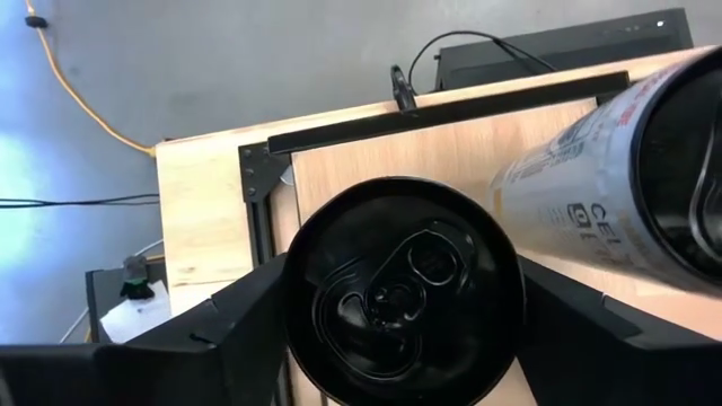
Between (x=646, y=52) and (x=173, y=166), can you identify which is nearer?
(x=173, y=166)

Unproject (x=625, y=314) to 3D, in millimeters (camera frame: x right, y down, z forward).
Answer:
(48, 20, 66)

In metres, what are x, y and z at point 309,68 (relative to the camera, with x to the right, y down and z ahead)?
(-0.194, -0.500, 1.321)

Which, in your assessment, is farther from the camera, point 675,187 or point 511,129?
point 511,129

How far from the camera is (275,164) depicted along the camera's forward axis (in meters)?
0.379

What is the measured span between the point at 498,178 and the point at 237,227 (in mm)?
295

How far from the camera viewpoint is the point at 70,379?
3.5 centimetres

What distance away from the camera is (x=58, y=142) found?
1456mm

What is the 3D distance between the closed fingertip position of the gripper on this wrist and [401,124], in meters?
0.147

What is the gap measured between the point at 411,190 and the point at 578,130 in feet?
0.198

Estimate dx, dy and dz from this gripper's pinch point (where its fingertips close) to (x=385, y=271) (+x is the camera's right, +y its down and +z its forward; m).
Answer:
(-0.005, -0.004, -0.024)

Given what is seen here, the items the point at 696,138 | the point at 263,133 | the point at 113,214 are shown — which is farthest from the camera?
the point at 113,214

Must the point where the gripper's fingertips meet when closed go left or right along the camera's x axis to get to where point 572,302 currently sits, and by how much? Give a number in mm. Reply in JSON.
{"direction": "right", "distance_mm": 31}

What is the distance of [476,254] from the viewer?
0.084 m

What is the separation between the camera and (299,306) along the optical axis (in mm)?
87

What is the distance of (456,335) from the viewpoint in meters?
0.083

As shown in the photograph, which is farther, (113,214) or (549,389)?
(113,214)

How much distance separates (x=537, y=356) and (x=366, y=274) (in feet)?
0.141

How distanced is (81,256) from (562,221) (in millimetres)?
1750

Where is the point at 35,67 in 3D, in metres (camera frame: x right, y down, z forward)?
(-1.345, -0.571, 1.484)

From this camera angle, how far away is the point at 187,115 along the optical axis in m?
1.383

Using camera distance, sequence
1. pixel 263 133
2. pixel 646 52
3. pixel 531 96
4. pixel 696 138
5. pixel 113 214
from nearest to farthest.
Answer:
pixel 696 138 → pixel 531 96 → pixel 263 133 → pixel 646 52 → pixel 113 214

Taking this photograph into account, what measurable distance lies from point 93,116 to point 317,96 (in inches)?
36.09

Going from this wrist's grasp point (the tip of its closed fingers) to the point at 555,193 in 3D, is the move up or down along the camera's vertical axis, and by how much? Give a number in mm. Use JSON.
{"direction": "up", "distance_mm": 23}

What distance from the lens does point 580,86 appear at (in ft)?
0.701

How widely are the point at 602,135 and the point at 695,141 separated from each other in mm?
18

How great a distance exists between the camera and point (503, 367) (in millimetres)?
81
